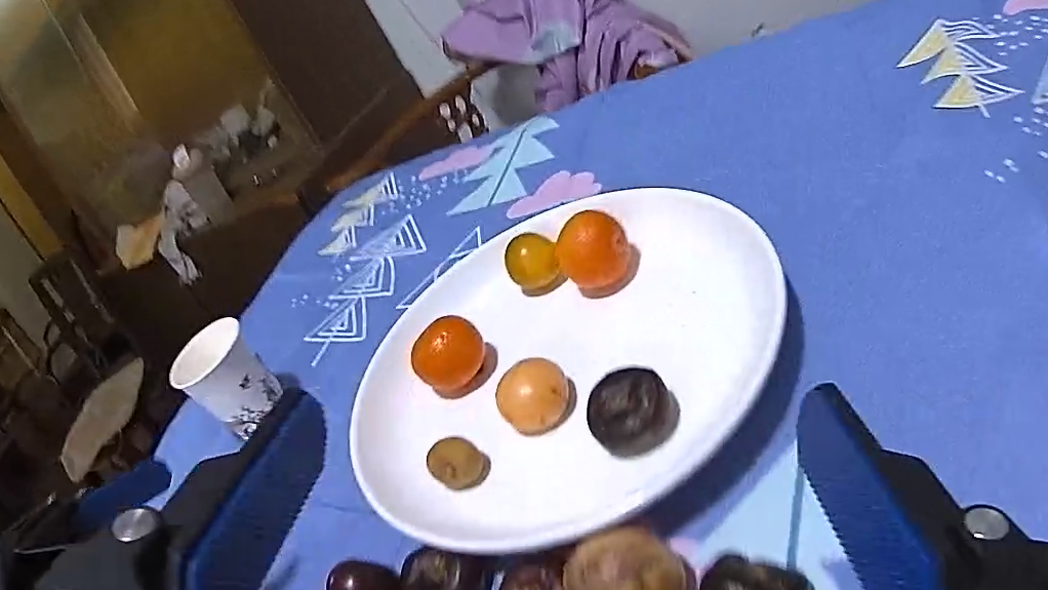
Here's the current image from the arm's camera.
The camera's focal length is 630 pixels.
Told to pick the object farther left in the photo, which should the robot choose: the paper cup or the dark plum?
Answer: the paper cup
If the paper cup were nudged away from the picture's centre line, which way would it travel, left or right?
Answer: left
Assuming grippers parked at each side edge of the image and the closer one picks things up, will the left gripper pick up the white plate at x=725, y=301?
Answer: no
